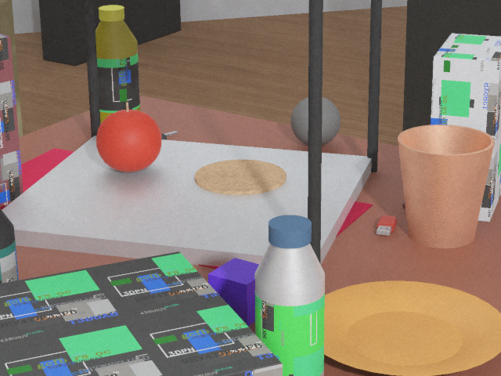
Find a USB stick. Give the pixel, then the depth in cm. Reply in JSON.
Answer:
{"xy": [386, 225], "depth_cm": 116.0}

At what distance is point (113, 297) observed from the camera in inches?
36.41

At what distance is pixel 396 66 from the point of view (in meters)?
3.959

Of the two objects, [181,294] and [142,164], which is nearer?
[181,294]

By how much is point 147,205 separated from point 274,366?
397 millimetres

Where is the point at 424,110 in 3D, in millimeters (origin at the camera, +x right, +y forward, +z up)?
(397, 2793, 178)

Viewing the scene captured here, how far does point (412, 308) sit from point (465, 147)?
0.715 ft

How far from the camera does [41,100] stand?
3.653 m

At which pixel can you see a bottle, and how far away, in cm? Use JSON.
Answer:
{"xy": [116, 63], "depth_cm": 145.5}

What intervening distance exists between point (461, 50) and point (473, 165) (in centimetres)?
13.1

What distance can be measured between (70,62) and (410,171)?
302.2cm

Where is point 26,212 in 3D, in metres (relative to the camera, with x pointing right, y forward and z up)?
(-0.216, 1.178, -0.024)

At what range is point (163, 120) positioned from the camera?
4.911 ft

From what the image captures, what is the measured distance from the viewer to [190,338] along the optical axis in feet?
2.830

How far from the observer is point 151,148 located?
125.7cm

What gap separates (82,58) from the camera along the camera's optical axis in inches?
158.62

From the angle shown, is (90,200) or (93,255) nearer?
(93,255)

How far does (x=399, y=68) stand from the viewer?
3.941m

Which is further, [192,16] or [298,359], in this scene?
[192,16]
